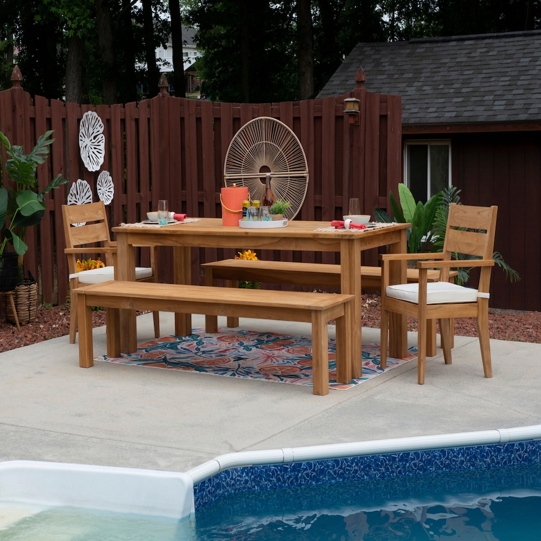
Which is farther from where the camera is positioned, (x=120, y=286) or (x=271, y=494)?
(x=120, y=286)

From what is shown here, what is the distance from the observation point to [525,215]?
1008 centimetres

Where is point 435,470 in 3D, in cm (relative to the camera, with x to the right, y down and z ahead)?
(78, 94, 367)

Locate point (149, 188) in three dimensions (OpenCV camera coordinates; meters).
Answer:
(-1.34, -0.91, 8.64)

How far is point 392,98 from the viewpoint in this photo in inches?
312

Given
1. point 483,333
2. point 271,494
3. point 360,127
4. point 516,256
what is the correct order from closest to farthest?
point 271,494, point 483,333, point 360,127, point 516,256

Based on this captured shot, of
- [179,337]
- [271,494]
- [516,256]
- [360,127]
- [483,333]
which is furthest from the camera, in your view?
[516,256]

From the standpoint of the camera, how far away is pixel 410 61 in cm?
1154

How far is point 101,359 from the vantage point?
5773mm

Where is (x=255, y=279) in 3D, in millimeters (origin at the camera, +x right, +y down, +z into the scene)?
(-123, 74, 6324)

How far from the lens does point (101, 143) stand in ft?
26.3

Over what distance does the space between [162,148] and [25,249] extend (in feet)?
8.23

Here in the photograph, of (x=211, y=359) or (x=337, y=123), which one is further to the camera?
(x=337, y=123)

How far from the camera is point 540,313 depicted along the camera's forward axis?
835 centimetres

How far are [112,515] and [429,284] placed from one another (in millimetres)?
2808

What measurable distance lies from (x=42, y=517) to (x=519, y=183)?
834 cm

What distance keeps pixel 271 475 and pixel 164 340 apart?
9.74ft

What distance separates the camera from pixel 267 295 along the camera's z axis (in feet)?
16.6

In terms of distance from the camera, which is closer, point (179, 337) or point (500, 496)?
point (500, 496)

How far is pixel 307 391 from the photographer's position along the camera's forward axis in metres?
4.87

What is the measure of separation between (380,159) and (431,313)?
139 inches

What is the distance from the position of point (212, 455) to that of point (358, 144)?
16.6 feet

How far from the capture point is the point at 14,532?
3.07 meters
